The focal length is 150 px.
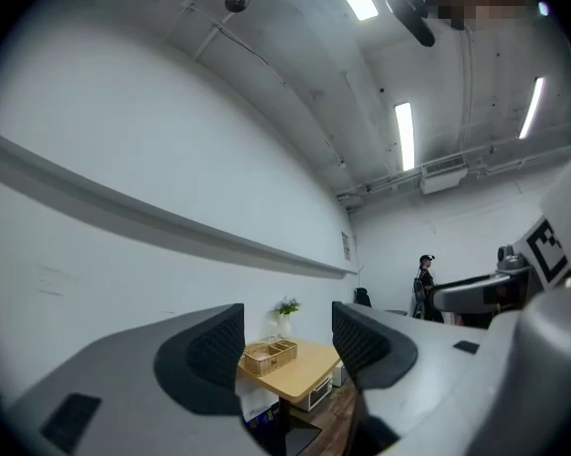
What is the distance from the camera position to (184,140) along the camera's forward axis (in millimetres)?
795

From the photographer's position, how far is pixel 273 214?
130.5 cm

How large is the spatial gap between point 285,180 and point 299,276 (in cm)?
108.9

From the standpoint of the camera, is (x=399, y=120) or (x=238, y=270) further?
(x=399, y=120)

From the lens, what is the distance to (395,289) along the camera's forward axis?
8.380 feet

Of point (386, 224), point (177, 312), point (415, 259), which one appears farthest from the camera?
point (386, 224)

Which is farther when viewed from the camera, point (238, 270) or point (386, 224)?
point (386, 224)

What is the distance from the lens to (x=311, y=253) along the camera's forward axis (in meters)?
1.660

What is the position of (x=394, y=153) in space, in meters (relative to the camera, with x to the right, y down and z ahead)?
(1.969, -1.380, 2.216)

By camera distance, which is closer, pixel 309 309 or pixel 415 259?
pixel 309 309

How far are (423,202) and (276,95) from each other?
3.549 m

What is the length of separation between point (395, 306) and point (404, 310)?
22.1 cm

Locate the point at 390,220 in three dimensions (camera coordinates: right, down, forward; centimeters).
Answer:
(241.6, -18.4, 304.5)

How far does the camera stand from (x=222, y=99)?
1.158 m

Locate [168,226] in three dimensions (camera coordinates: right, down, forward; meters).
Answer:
(-0.701, -0.012, 0.763)

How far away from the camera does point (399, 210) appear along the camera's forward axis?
9.733 ft

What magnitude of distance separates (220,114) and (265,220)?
3.447 feet

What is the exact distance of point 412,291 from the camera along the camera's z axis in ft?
7.571

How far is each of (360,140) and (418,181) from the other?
73.88 inches

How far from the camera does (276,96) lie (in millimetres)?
1489

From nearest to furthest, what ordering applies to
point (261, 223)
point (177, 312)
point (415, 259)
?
point (177, 312) → point (261, 223) → point (415, 259)

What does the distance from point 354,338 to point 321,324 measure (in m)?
2.090

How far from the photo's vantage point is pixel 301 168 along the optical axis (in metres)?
2.125
